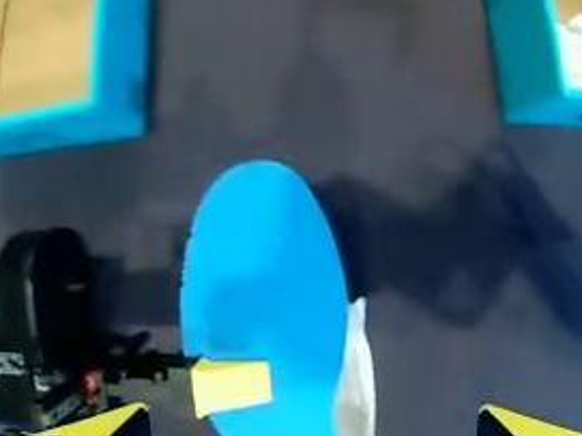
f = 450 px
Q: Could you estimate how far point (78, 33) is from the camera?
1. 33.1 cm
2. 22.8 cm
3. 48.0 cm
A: 3
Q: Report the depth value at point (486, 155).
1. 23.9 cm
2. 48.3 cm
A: 2
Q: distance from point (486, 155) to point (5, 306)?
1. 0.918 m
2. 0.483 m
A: 2
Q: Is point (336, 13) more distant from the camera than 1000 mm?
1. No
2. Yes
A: 1
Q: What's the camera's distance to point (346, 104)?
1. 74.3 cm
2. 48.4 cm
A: 2
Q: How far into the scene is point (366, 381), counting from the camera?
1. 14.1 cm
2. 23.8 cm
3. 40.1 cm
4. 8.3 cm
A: 3
